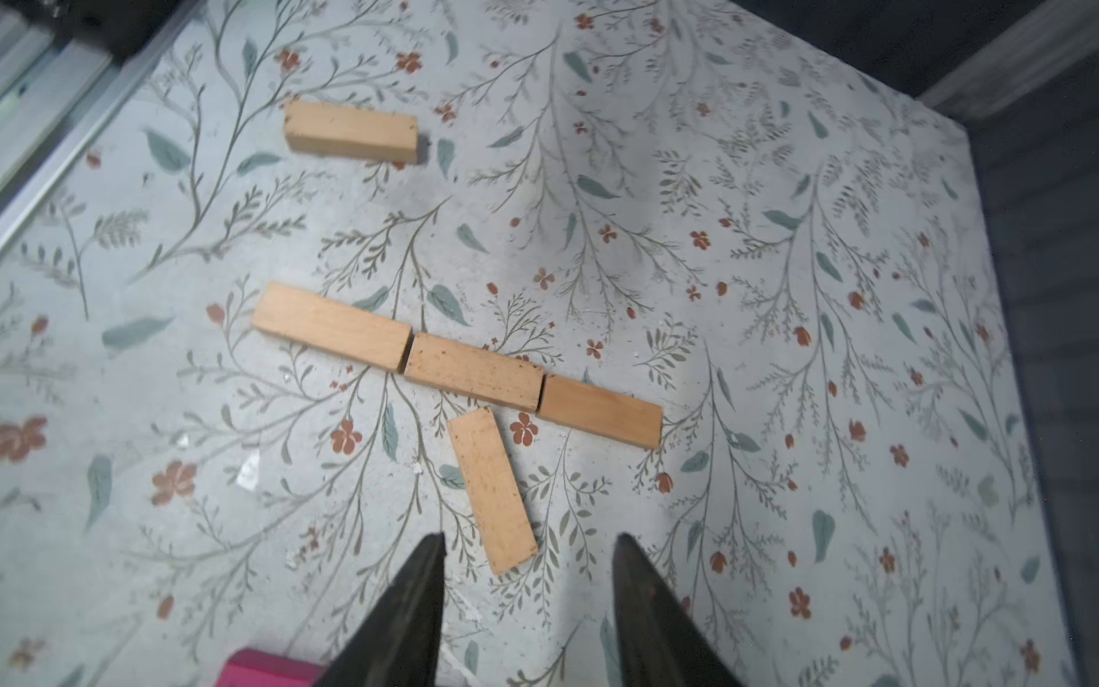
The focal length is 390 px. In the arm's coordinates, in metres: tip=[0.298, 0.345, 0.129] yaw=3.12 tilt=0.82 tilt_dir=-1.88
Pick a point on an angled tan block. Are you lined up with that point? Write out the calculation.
Angled tan block: at (491, 491)
Going straight down, the gripper lands at: (471, 512)
Offset right in the picture ~ 0.010 m
Offset up in the picture ~ 0.009 m
Picture right, in the arm's axes = (cos(yaw), sin(yaw)) = (cos(3.12), sin(3.12)) = (-1.000, 0.022)
Picture up, in the arm's axes = (-sin(yaw), cos(yaw)) = (-0.022, -1.000)
Move = offset right * picture right + offset up * picture up = 0.010 * (-1.000, 0.022) + 0.009 * (-0.022, -1.000) = (-0.010, -0.009) m
New position = tip + move = (0.298, 0.345) + (-0.010, -0.009) = (0.288, 0.336) m
Distance to move = sqrt((-0.010)**2 + (-0.009)**2) = 0.013 m
Lined up (within 0.02 m)? 0.013 < 0.02, so yes
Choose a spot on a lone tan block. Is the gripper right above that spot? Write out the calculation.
Lone tan block: at (351, 131)
Going straight down, the gripper lands at: (471, 512)
Offset right in the picture ~ -0.085 m
Offset up in the picture ~ 0.205 m
Picture right, in the arm's axes = (cos(yaw), sin(yaw)) = (cos(3.12), sin(3.12)) = (-1.000, 0.022)
Picture up, in the arm's axes = (-sin(yaw), cos(yaw)) = (-0.022, -1.000)
Move = offset right * picture right + offset up * picture up = -0.085 * (-1.000, 0.022) + 0.205 * (-0.022, -1.000) = (0.080, -0.207) m
New position = tip + move = (0.298, 0.345) + (0.080, -0.207) = (0.378, 0.138) m
Distance to move = sqrt(0.080**2 + (-0.207)**2) = 0.222 m
Lined up (within 0.02 m)? 0.222 >= 0.02, so no
